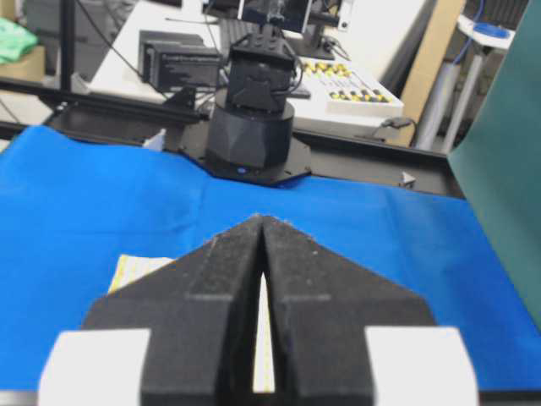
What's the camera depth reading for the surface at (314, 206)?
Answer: around 781 mm
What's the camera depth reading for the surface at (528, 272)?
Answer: around 605 mm
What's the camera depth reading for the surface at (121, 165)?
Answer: around 784 mm
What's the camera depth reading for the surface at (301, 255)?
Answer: around 112 mm
